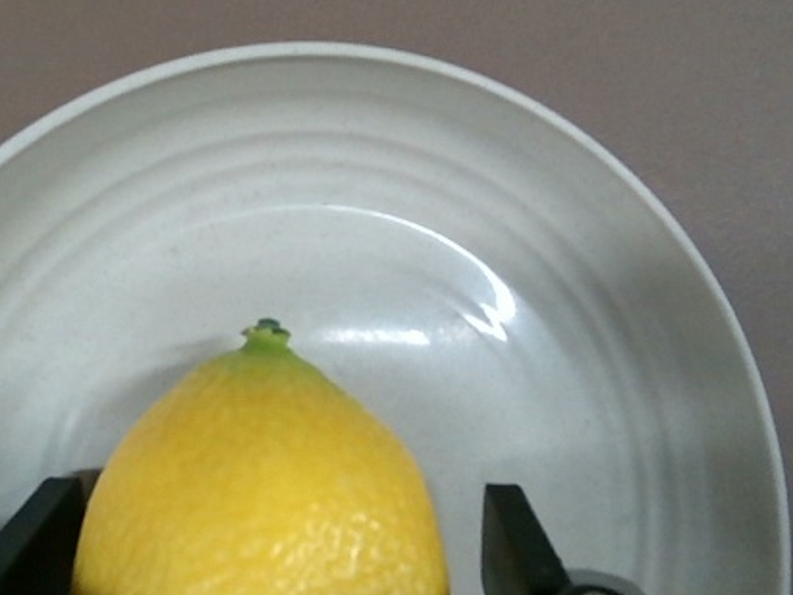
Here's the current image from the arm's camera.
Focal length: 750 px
To end up at the lemon at column 257, row 545, does the cream plate at column 286, row 157 have to move farther from the camera or closer to it?
1. closer
2. farther
1
To place the cream plate at column 286, row 157 at the lemon at column 257, row 545, would a person move it down or up in the picture?
1. down
2. up
1
Does the lemon at column 257, row 545 have to move left or right to be centred horizontally in the picture?
1. right
2. left
1
